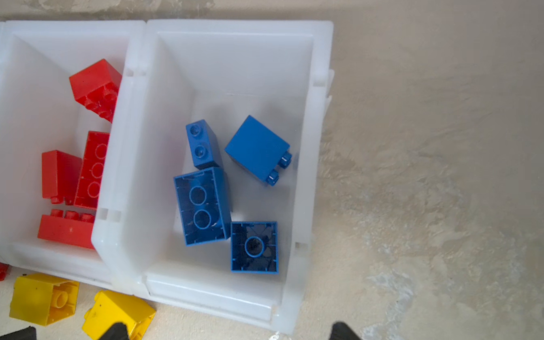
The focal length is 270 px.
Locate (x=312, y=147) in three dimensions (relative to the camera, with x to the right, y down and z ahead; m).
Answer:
(0.021, -0.011, 0.159)

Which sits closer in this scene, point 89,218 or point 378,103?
point 89,218

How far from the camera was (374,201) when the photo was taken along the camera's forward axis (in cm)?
22.9

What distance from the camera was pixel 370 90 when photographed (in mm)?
246

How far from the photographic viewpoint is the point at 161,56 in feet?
0.60

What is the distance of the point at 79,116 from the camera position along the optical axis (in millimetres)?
252

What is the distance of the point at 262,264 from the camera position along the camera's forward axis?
18.3 cm

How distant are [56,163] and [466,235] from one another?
1.083ft

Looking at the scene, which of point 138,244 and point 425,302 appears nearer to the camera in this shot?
point 138,244

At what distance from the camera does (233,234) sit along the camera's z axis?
184mm

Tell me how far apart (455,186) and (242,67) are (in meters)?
0.18

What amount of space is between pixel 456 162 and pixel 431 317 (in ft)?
0.36

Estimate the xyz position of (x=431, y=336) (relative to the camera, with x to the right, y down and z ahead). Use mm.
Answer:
(111, 112, 210)

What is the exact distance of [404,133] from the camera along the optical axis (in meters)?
0.24

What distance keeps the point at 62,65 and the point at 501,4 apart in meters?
0.37

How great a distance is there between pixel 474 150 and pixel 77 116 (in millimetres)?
348

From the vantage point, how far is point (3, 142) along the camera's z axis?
0.18 m

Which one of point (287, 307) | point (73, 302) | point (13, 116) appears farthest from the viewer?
point (73, 302)

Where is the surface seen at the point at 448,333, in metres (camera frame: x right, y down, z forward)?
(0.122, 0.109, 0.210)

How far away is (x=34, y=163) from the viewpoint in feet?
0.68

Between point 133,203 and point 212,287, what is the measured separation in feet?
0.24

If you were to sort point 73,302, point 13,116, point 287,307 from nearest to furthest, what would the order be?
point 287,307, point 13,116, point 73,302
